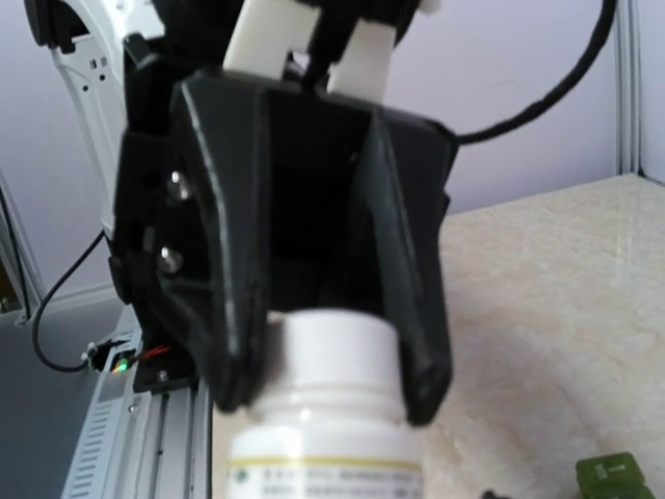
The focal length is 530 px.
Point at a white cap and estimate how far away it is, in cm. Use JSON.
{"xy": [322, 352], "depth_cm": 8.1}
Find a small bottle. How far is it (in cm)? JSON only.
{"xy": [330, 437], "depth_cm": 7.2}
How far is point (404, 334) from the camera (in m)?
0.096
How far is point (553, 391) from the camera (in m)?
0.415
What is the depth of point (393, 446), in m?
0.074
